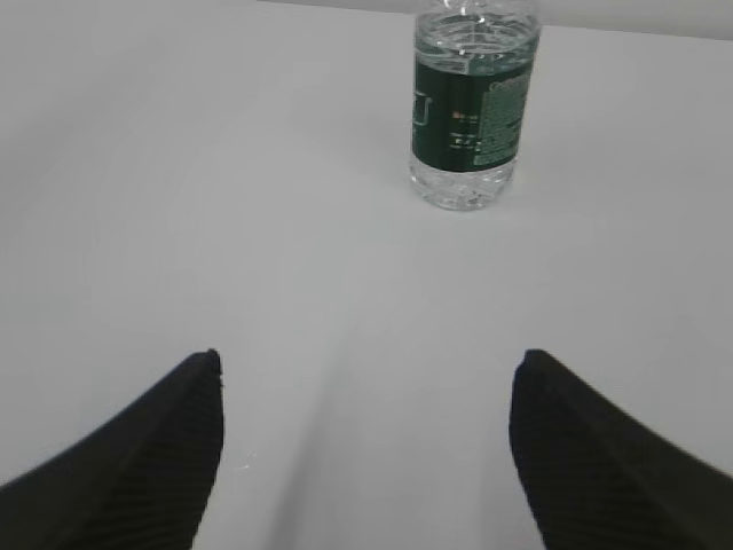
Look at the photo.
How long would a straight line from the bottle seen at 469,108 to point 61,344 be, in mm? Reply in plain English.
Answer: Measured point to point, the bottle seen at 469,108 and point 61,344 are 214 millimetres apart.
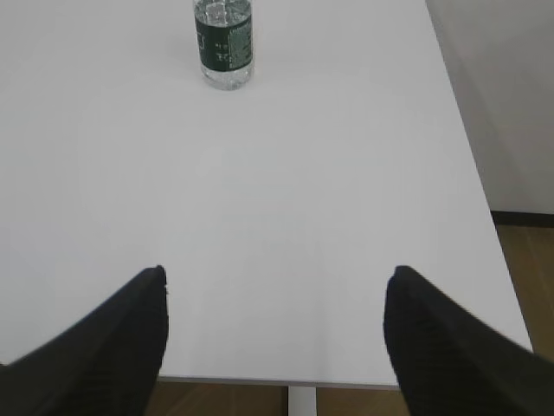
How long would a straight line from the wooden floor seen at 524,261 to the bottle seen at 223,44 be, in mm? Reply in plain English.
Answer: Measured point to point, the wooden floor seen at 524,261 and the bottle seen at 223,44 are 1148 millimetres apart.
